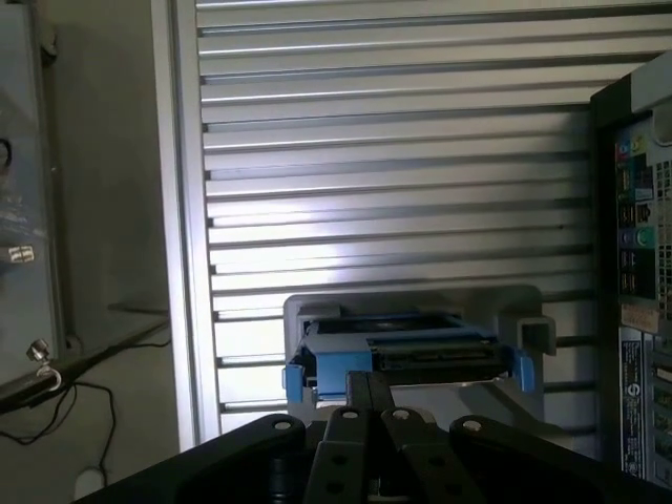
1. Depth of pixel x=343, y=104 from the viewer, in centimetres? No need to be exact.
About 35 cm
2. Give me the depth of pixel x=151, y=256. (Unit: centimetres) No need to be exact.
About 117 cm
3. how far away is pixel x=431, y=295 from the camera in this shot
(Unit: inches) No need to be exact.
About 14 in
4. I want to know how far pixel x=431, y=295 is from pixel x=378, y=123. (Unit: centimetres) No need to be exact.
About 15 cm
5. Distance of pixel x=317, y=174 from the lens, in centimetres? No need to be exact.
About 35 cm
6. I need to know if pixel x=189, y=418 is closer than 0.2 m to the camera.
No
